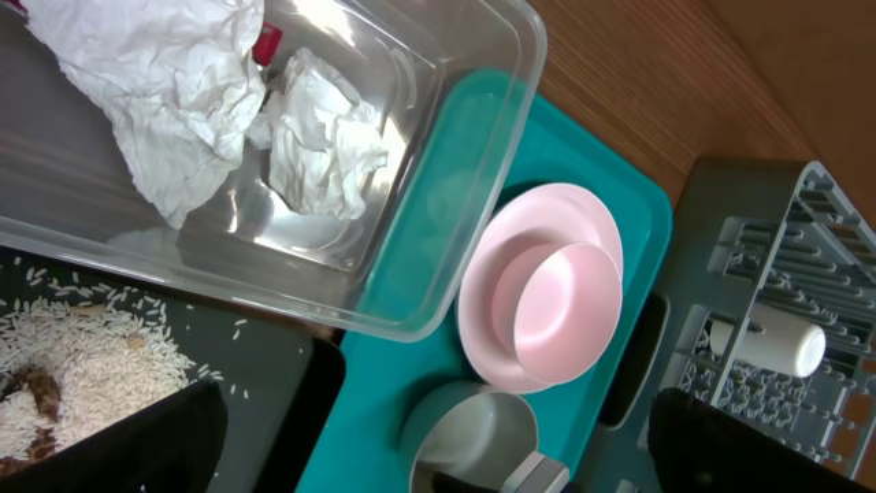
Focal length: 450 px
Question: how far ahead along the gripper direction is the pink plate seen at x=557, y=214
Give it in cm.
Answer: 29.4 centimetres.

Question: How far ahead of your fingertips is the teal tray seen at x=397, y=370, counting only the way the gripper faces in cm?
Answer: 19.9 centimetres.

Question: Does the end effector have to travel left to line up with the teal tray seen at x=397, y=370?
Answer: Yes.

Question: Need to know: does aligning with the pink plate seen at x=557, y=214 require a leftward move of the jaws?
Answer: No.

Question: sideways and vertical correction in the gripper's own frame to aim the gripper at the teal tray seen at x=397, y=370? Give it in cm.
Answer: Left by 3.2 centimetres, down by 16.7 centimetres.

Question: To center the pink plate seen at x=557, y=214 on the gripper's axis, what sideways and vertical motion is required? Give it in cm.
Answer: Right by 10.4 centimetres, down by 7.4 centimetres.

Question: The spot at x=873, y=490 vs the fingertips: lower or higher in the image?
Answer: Lower.

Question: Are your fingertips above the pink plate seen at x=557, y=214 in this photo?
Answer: No.

